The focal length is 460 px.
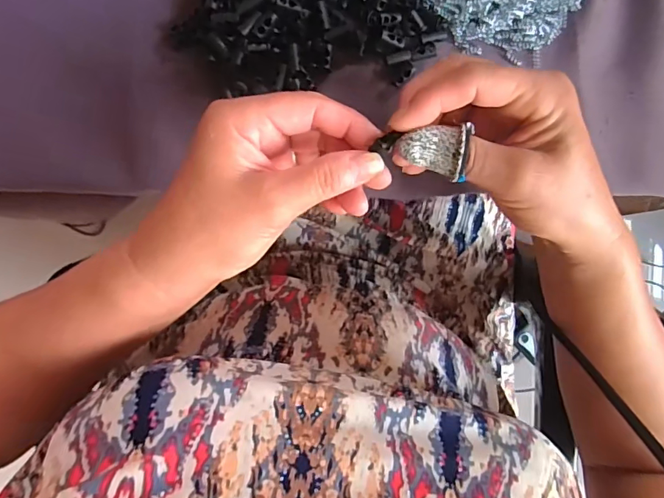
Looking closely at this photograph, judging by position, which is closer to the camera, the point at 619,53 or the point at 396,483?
the point at 396,483

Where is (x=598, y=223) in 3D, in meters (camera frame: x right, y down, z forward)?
(0.137, -0.013, 0.221)

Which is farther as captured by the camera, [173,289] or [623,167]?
[623,167]

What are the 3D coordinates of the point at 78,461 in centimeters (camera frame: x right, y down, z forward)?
(-10.5, 8.8, 21.9)

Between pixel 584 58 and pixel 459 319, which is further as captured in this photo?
pixel 459 319

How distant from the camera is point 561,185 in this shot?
0.684ft

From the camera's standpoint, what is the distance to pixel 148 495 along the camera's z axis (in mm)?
202

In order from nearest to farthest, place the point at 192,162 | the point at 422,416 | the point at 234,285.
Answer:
the point at 192,162, the point at 422,416, the point at 234,285

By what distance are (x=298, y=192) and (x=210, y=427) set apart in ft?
0.372

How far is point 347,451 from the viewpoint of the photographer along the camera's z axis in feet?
0.742

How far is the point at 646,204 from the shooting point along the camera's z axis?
615 mm

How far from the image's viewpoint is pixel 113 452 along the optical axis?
0.217 meters

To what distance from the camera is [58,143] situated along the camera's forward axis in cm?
35.3

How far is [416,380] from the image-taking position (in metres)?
0.306

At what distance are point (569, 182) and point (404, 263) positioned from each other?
237mm

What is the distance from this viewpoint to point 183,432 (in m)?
0.221

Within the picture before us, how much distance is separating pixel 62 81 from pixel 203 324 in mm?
193

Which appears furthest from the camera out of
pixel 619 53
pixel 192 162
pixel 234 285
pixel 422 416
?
pixel 234 285

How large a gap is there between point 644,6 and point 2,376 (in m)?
0.443

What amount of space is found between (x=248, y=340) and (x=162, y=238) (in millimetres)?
115

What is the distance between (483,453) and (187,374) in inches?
6.02

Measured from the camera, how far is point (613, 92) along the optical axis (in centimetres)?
29.8

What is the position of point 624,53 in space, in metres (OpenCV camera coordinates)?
(0.207, -0.139, 0.291)
